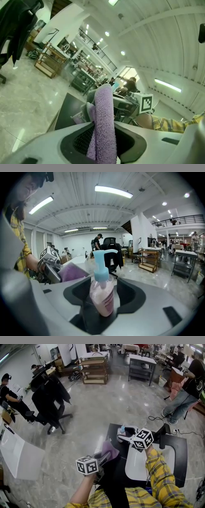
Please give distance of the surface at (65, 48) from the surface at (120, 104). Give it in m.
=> 2.69 m
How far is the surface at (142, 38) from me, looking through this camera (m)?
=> 1.80 m
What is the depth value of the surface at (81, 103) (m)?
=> 0.32 m
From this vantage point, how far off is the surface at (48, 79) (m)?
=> 1.42 m
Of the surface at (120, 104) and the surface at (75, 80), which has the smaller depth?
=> The surface at (120, 104)
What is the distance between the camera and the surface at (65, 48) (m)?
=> 2.06 m
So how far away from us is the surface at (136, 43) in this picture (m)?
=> 2.22 m
